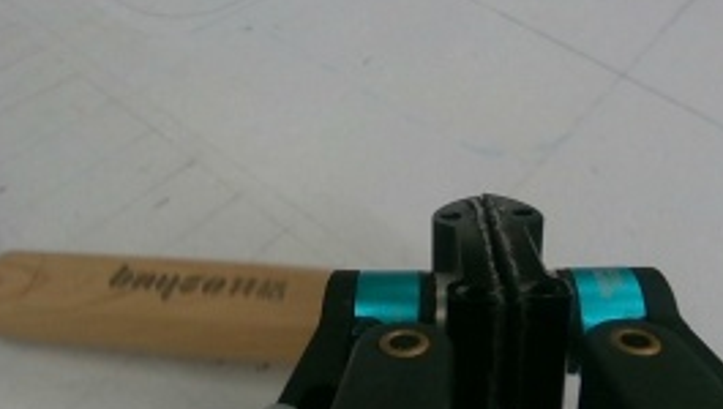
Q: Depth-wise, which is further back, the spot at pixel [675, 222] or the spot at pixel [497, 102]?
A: The spot at pixel [497, 102] is deeper.
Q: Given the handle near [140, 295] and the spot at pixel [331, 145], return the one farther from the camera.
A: Farther: the spot at pixel [331, 145]
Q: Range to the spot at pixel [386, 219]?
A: 170 millimeters from the camera.
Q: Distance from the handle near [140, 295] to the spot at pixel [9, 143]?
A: They're about 87 millimeters apart.
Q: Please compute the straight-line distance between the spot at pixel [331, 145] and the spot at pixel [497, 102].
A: It's about 61 millimeters.
